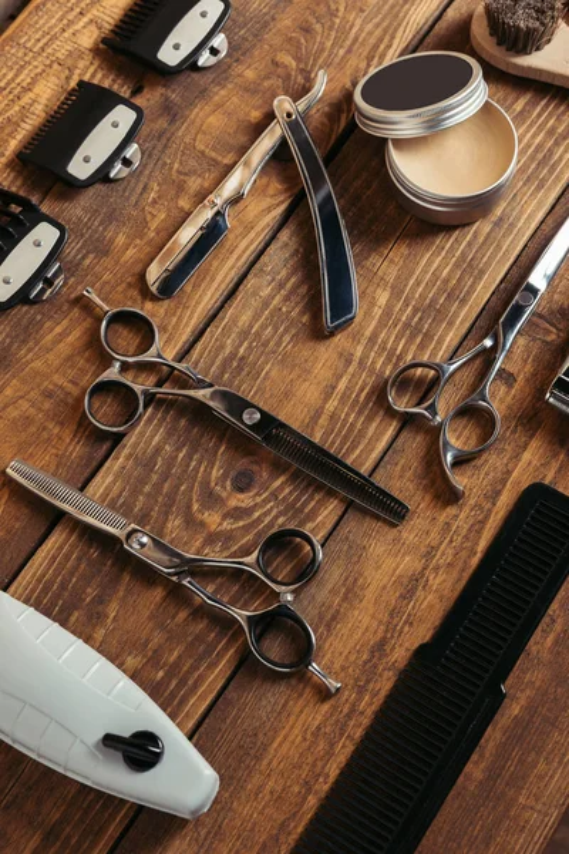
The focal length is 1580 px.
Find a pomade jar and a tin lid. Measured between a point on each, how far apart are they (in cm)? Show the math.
Pomade jar: pixel (440, 135), depth ≈ 73.5 cm
Tin lid: pixel (420, 94), depth ≈ 71.9 cm
Difference in the image plane ≈ 1.9 cm
Depth difference = 73.5 − 71.9 = 1.6 cm
Total distance = √(difference in the image plane² + depth difference²) = √(1.9² + 1.6²) = 2.5 cm
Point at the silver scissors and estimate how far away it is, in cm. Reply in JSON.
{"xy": [191, 562], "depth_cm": 68.1}
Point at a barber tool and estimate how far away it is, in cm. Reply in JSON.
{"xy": [224, 410], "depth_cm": 70.2}
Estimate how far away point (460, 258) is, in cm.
73.1
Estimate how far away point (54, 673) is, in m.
0.661
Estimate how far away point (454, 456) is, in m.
0.695
